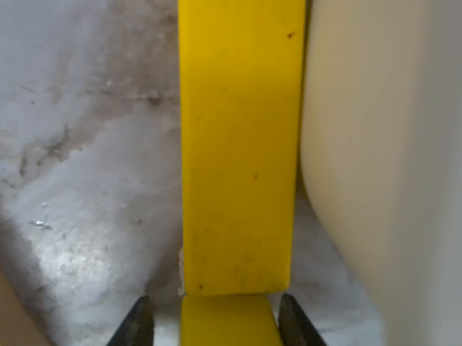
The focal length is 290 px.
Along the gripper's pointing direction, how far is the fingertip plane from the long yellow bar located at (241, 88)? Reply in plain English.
Along where the gripper points, the separation between its tips and the long yellow bar located at (241, 88) is 5 millimeters.

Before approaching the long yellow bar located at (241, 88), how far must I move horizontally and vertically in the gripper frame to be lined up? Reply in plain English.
The alignment correction needed for the long yellow bar located at (241, 88) in the tool frame is 5 millimeters to the right and 68 millimeters up.

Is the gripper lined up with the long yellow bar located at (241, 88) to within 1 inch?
No

